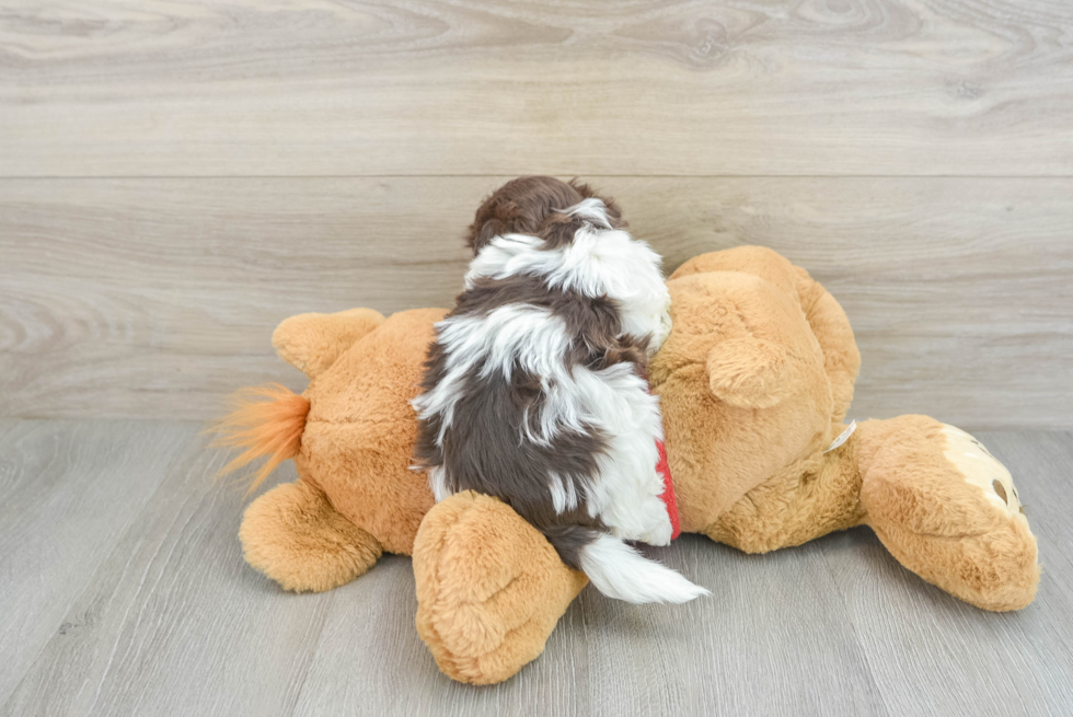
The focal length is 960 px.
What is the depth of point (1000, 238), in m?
0.782
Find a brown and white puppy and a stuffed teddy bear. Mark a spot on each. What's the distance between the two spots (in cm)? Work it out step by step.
Brown and white puppy: at (555, 383), depth ~ 58.0 cm
Stuffed teddy bear: at (717, 450), depth ~ 64.0 cm
Offset across the image ~ 11.8 cm
Depth offset = 64.0 - 58.0 = 6.0 cm
Straight-line distance = sqrt(offset across the image**2 + depth offset**2) = sqrt(11.8**2 + 6.0**2) = 13.2 cm
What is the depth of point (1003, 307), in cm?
81.0
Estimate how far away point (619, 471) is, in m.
0.596
